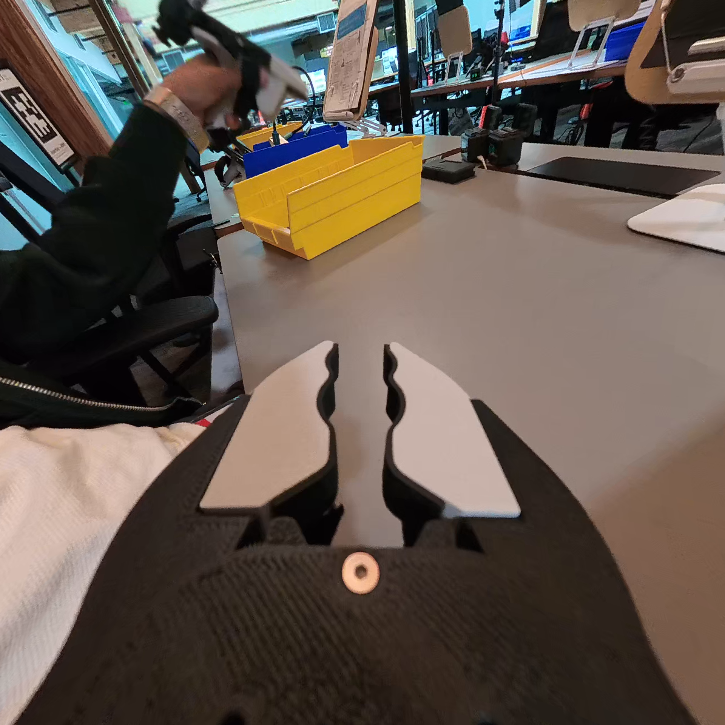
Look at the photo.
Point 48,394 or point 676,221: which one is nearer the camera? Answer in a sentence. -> The nearer one is point 48,394.
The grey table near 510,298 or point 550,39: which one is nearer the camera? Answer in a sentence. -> The nearer one is the grey table near 510,298.
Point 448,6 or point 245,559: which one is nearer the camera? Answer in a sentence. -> The nearer one is point 245,559.
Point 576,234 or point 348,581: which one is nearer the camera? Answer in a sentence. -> The nearer one is point 348,581.
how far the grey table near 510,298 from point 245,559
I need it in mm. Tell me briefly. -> About 336 millimeters, straight-line.
